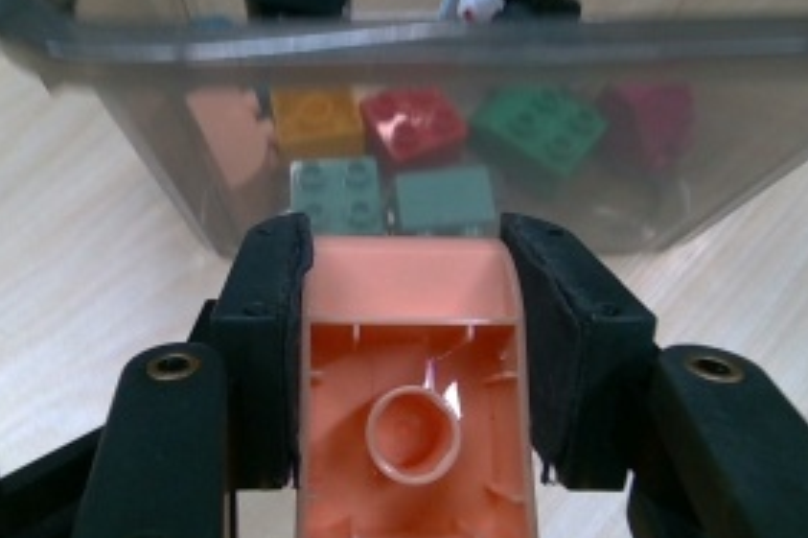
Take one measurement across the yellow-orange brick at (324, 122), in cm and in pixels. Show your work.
True size ~ 2.0 cm
Edges: (274, 126), (360, 120)
Size in the image = sqrt((360 - 274)**2 + (126 - 120)**2) = 86 px
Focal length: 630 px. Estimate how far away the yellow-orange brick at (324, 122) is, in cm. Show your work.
Distance from the camera = focal length * true size / size in the image = 630 * 2.0 / 86 = 14.7 cm
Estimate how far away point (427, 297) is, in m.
0.09
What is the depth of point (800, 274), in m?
0.24
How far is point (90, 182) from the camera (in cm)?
25.4
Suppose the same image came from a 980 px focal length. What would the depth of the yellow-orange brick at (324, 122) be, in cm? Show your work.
Distance from the camera = focal length * true size / size in the image = 980 * 2.0 / 86 = 22.8 cm
